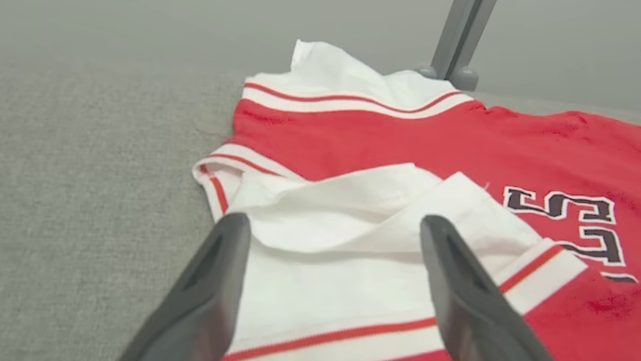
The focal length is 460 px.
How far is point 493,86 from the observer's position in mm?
674

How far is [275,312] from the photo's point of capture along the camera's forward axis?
16.1cm

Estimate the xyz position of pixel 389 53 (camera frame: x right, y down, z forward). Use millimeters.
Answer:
(94, -172, 620)

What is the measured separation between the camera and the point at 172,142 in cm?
24.7

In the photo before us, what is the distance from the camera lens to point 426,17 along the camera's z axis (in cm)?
58.8

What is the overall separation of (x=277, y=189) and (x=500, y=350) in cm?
14.2

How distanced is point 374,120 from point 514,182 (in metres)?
0.090

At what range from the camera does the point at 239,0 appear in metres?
0.566

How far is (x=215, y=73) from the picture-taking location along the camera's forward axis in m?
0.321

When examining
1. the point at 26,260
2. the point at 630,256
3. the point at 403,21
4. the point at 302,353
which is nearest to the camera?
the point at 302,353

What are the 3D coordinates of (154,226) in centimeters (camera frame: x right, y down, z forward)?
(-7.1, 2.0, 19.8)

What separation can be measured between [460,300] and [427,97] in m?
0.252

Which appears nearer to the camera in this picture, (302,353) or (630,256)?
(302,353)

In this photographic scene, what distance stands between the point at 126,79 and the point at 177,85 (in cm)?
3.1

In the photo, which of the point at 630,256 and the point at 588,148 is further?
the point at 588,148

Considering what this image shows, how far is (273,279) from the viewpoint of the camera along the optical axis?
0.560ft

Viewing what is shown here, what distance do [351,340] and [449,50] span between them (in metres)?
0.549

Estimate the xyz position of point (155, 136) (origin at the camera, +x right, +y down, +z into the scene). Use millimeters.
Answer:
(-88, -23, 250)

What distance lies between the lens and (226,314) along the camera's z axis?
83 millimetres

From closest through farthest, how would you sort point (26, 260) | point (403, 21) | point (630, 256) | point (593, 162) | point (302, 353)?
point (302, 353)
point (26, 260)
point (630, 256)
point (593, 162)
point (403, 21)

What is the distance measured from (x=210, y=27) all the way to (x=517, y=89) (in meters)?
0.453

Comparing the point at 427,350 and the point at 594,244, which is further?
the point at 594,244

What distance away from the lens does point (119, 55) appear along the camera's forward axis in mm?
606
